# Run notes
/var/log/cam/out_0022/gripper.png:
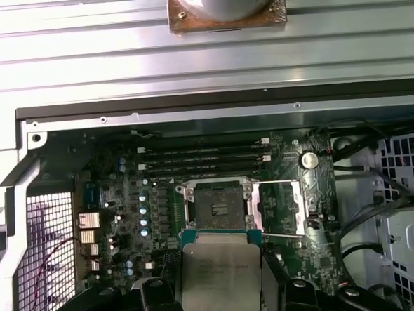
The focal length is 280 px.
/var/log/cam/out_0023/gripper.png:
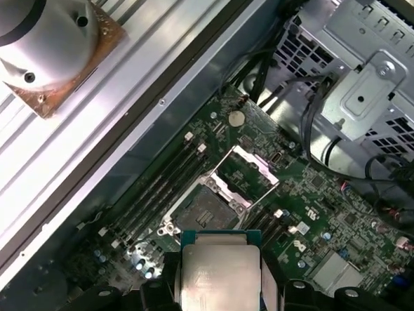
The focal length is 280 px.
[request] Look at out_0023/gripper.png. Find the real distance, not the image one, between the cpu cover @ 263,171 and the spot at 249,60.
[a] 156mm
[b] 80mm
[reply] a
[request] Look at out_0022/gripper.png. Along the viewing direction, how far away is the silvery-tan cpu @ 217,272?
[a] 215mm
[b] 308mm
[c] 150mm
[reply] c
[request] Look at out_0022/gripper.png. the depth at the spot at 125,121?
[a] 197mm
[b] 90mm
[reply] a
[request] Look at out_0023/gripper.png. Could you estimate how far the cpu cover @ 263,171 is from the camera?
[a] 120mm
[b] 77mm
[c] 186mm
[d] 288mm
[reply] d
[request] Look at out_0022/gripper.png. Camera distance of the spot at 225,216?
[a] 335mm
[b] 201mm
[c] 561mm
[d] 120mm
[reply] a
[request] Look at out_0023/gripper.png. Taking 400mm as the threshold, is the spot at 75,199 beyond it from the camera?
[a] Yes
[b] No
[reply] b
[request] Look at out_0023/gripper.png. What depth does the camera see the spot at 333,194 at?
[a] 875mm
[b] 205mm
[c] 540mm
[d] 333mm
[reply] d
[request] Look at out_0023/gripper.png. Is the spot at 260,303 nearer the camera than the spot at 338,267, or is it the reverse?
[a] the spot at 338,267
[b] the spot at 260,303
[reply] b
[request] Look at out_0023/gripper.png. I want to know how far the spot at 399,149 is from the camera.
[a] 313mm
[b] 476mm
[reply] a
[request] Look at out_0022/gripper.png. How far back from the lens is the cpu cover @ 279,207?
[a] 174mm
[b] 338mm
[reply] b
